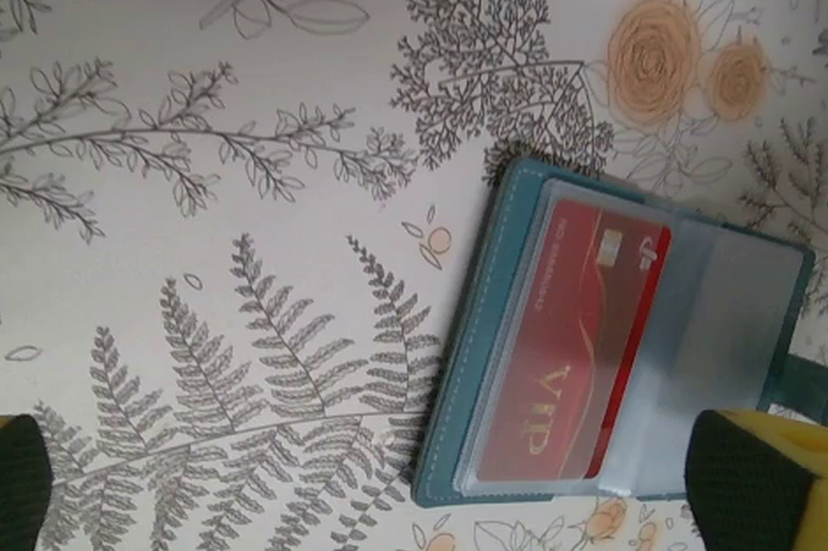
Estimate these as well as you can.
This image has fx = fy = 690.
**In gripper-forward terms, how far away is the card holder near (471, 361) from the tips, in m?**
Roughly 0.083 m

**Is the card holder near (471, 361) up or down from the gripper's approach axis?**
Down

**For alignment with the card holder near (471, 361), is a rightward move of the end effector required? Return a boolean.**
True

